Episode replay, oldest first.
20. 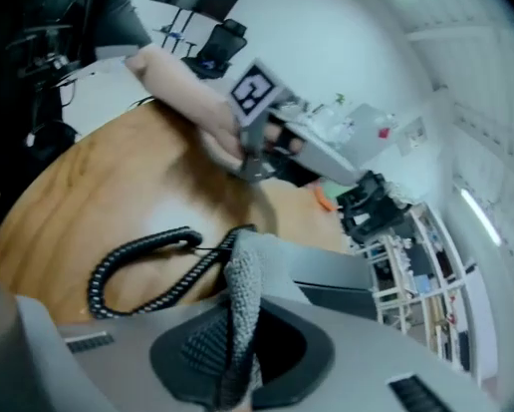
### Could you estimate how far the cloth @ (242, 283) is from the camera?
roughly 3.3 inches

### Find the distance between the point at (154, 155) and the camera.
roughly 6.1 inches

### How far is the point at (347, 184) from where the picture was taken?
roughly 6.1 inches

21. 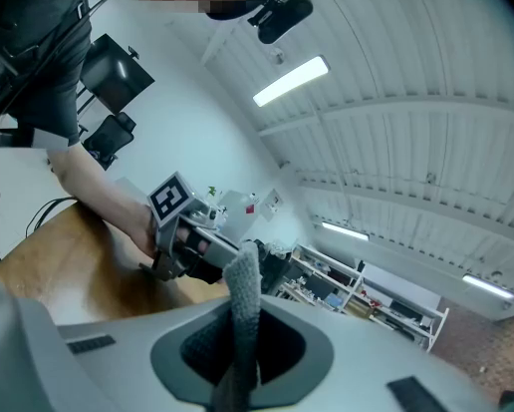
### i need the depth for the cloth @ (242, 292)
roughly 3.2 inches

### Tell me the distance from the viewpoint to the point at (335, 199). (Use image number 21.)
roughly 124.0 inches

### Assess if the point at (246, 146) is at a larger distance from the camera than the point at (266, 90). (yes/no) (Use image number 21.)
yes

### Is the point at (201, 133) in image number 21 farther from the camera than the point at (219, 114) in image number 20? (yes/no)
yes

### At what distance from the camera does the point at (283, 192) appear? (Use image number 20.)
roughly 11.8 inches

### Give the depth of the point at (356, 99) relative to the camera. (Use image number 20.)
roughly 64.3 inches

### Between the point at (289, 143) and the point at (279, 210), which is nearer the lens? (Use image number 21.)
the point at (289, 143)

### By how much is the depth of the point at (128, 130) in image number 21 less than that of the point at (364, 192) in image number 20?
19.3 inches

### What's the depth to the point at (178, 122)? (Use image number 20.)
roughly 8.1 inches

